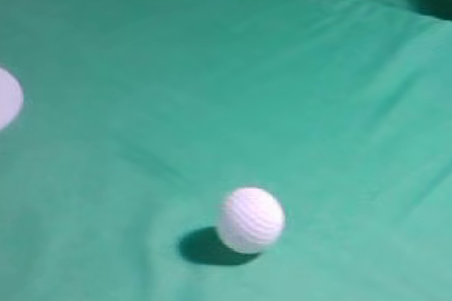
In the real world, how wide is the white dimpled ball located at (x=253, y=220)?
0.038 m.
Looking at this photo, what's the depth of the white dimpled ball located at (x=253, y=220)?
0.451 m.
